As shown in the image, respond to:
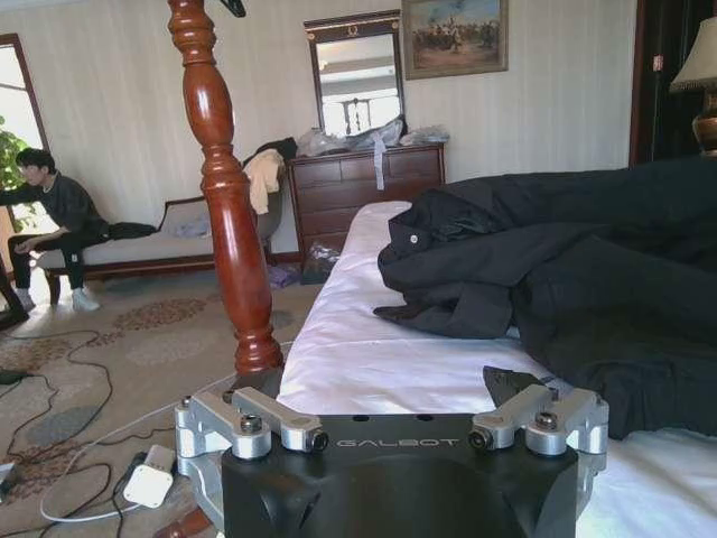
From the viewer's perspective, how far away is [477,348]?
0.484 metres

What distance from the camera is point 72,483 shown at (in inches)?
51.63

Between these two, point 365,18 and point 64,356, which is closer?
point 64,356

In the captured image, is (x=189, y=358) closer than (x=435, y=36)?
Yes

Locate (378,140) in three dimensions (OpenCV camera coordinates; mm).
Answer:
(123, -973, 3203)

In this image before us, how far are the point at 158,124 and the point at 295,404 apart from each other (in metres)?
4.007

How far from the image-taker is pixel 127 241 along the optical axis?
343.6 centimetres

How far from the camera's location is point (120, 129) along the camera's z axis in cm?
379.6

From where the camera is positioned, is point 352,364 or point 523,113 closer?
point 352,364

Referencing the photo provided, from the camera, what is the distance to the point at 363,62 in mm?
3510

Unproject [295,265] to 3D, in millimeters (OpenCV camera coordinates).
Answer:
(-590, -86, 3962)

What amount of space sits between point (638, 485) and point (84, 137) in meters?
4.596

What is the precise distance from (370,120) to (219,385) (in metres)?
2.574

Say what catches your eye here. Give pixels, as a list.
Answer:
- red-brown clothes hanger [230,224]

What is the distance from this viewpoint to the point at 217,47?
3.579 meters

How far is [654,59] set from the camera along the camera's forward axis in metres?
3.327

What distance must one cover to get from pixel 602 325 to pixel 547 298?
94 millimetres

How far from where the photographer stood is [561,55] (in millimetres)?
3478
